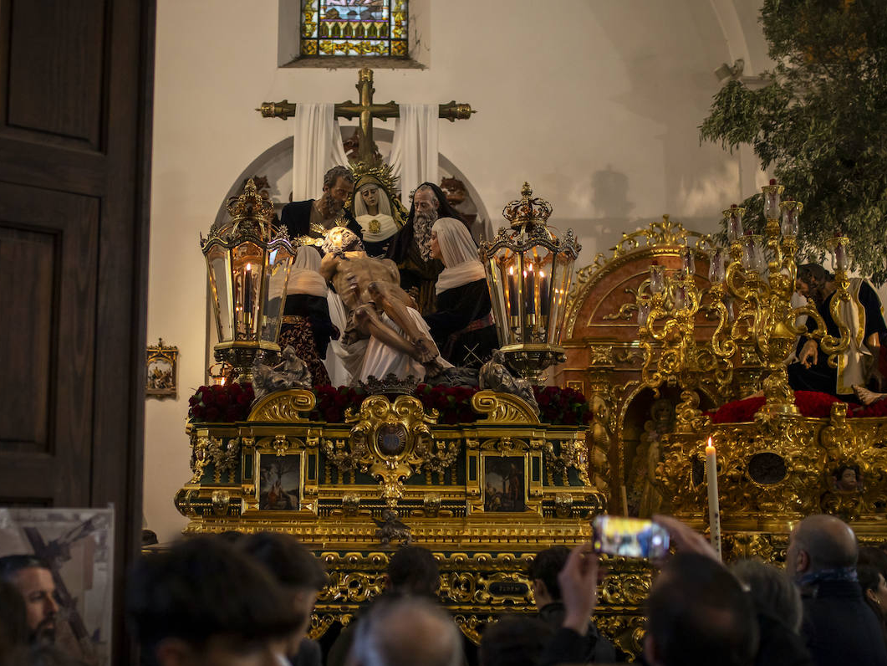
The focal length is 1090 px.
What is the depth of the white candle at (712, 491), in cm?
359.1
